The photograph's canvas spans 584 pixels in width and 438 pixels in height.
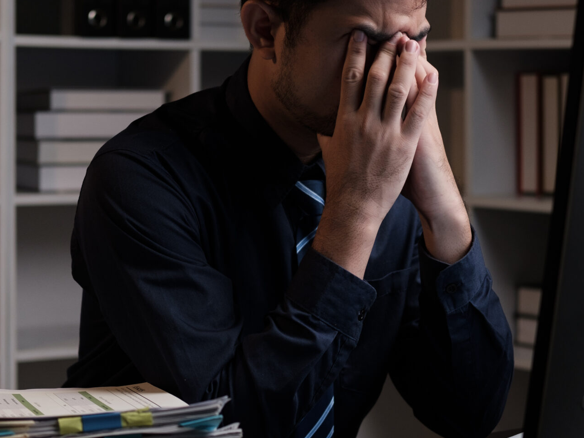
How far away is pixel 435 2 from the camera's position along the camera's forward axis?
3111mm

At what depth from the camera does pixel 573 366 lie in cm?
92

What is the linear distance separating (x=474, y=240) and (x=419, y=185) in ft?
0.38

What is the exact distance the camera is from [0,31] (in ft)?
8.48

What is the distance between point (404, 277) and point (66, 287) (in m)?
1.66

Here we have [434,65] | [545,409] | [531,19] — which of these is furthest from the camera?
[434,65]

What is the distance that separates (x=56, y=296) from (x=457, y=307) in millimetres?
1828

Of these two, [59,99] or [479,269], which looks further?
[59,99]

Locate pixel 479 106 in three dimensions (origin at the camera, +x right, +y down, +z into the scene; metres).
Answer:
(0.44, -0.27, 2.73)

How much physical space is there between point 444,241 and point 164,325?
38 cm

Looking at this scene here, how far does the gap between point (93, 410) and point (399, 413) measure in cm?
214

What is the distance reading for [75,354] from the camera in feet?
9.16

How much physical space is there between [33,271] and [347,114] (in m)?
1.84

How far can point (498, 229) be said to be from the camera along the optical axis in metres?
2.83

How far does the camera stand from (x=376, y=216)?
135 cm

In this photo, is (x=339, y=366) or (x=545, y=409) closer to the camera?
(x=545, y=409)

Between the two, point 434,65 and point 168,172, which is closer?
point 168,172

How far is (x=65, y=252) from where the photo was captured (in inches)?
121

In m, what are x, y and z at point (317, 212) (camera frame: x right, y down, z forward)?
(0.03, -0.01, 1.56)

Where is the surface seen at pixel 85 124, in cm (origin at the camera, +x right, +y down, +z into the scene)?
(-50, -23, 278)

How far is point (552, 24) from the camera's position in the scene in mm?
2647

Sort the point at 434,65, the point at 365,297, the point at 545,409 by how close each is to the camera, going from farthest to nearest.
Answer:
1. the point at 434,65
2. the point at 365,297
3. the point at 545,409

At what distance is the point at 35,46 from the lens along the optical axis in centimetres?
280
